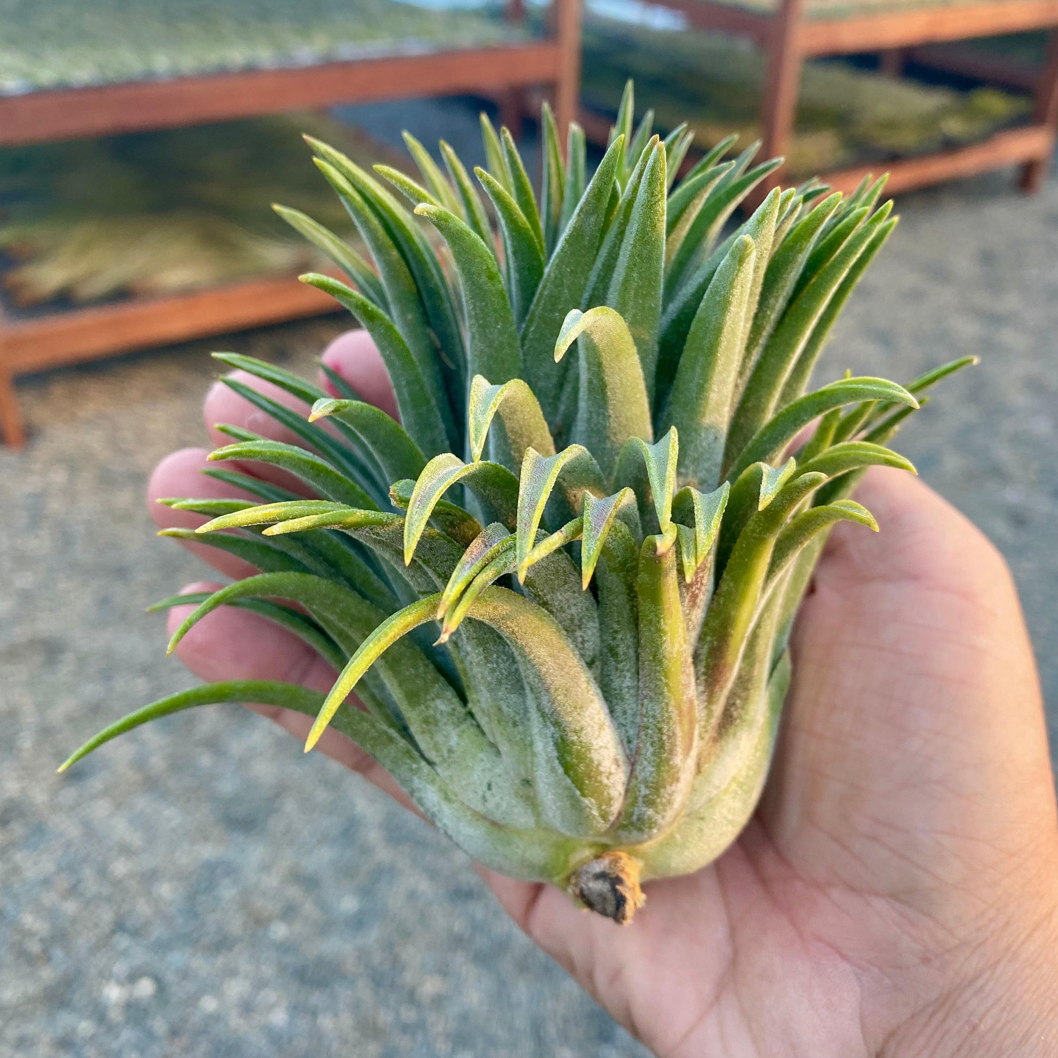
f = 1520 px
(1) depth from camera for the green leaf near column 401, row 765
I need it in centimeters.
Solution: 22.8 cm.
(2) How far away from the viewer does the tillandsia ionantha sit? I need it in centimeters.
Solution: 20.6 cm.
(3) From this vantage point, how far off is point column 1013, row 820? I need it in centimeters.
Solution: 24.3 cm.
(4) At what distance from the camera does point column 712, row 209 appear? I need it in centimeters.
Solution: 22.0 cm.
